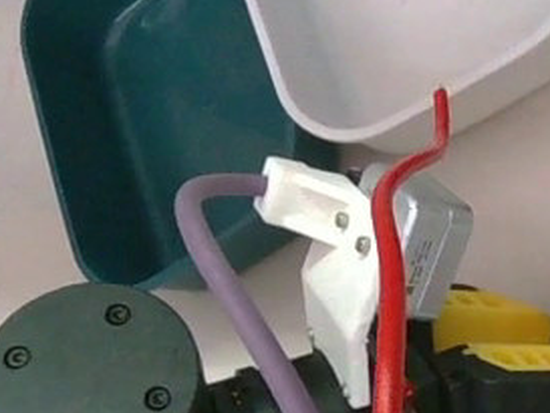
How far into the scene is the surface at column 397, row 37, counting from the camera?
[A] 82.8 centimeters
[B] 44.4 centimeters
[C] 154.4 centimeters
B
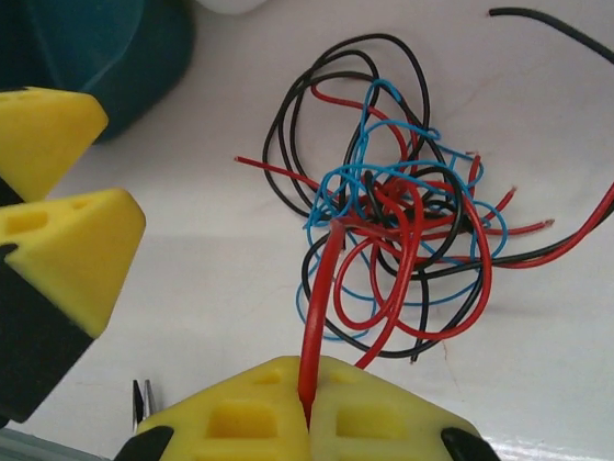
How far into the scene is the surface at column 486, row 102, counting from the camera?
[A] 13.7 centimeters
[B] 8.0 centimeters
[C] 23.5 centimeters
C
